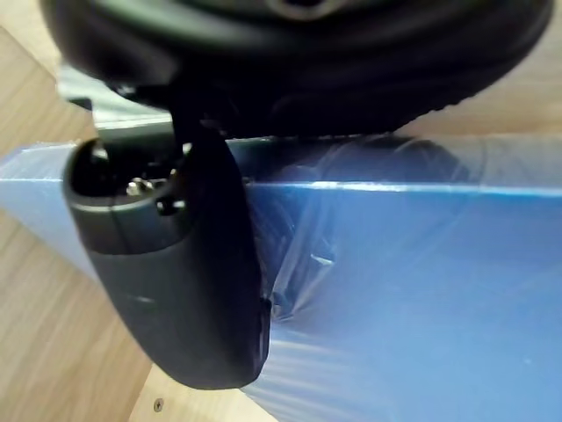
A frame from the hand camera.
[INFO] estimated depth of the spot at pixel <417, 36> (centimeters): 4.1
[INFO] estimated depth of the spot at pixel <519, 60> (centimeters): 4.8
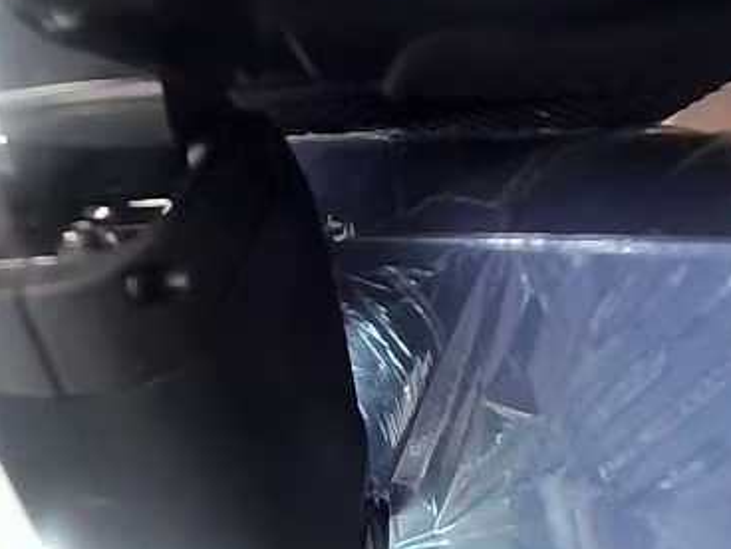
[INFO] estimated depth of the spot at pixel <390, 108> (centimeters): 6.2
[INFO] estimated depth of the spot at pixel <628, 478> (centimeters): 7.4
